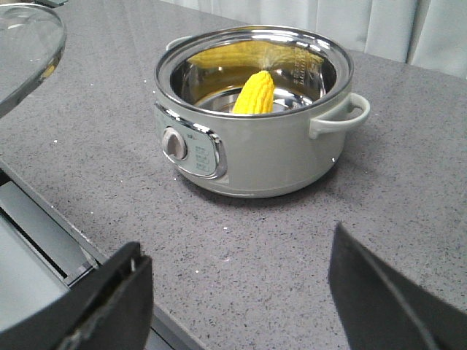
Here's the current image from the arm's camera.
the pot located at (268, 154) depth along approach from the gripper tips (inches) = 10.3
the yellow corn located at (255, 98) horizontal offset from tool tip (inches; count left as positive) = -1.0
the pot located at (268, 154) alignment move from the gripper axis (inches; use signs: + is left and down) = (-1.3, 2.0)
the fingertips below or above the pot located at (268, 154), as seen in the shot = below
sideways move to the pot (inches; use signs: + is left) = -1.3
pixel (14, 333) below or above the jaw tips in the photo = below
